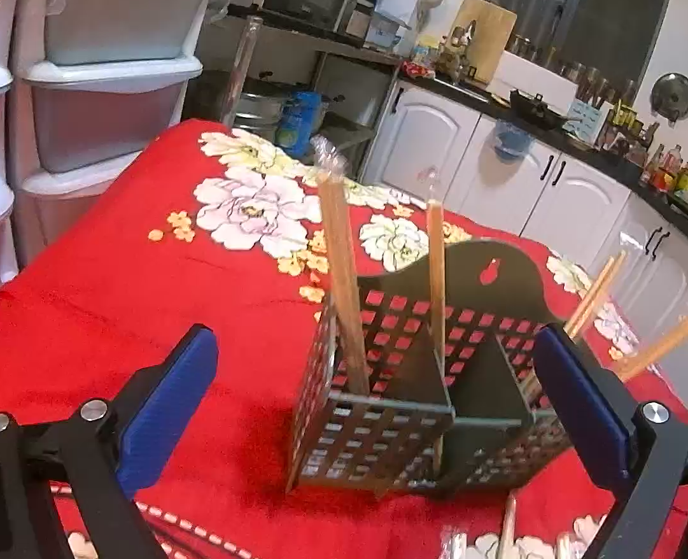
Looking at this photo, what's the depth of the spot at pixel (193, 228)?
39.2 cm

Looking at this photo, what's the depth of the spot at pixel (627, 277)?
129.1 cm

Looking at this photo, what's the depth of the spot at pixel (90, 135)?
46.8 cm

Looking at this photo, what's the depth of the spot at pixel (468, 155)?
164.5 cm

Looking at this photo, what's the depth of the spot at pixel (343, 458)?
19.9 cm

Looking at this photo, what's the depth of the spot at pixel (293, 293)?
36.7 cm

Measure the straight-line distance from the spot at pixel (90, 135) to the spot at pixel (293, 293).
40.9 cm

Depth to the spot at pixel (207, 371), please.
11.2 cm

